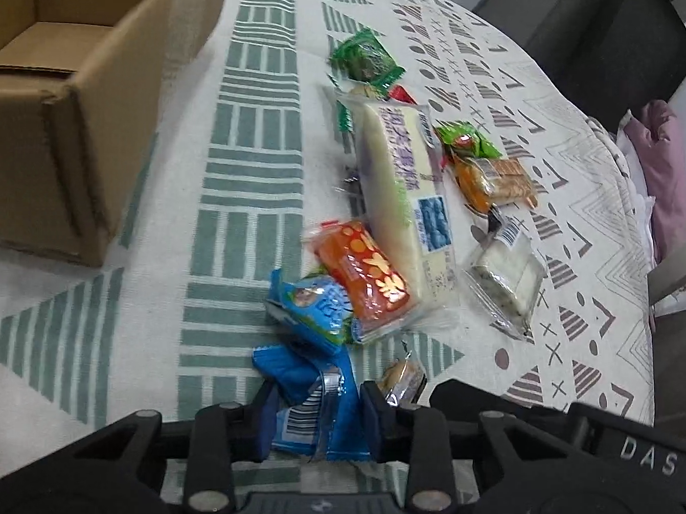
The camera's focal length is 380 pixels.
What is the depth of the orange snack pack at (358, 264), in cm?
18.3
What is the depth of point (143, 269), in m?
0.157
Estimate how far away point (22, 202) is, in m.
0.090
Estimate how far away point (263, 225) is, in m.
0.188
